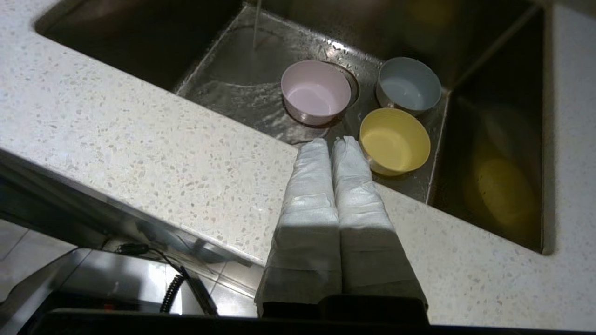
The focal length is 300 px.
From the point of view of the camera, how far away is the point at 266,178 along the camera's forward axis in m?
0.237

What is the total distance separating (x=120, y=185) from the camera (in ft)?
0.718

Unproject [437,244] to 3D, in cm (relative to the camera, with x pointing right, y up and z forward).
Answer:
(10.9, -6.0, 23.5)

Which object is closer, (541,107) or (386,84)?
(541,107)

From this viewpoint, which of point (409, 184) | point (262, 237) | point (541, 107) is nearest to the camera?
point (262, 237)

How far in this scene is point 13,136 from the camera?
0.225 m

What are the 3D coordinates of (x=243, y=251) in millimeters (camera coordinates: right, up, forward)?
(-38, -58, 209)

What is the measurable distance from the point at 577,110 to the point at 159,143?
1.388 feet

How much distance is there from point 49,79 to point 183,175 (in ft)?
0.482

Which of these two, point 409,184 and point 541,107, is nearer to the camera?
point 541,107

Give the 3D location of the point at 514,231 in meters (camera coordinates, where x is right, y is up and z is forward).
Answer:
(0.215, -0.063, 0.295)

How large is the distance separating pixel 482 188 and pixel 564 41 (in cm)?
21.0

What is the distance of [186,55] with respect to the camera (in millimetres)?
535

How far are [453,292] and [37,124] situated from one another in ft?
1.120

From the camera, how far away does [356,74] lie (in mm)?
612

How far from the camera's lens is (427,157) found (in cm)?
48.9

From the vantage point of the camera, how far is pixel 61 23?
304 millimetres

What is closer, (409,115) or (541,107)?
(541,107)

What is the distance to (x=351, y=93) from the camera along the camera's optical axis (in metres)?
0.587

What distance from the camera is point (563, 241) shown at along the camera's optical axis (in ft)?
0.816

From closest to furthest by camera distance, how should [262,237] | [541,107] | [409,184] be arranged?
[262,237] → [541,107] → [409,184]

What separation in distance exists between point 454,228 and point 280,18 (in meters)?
0.574

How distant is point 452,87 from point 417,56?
3.81 inches
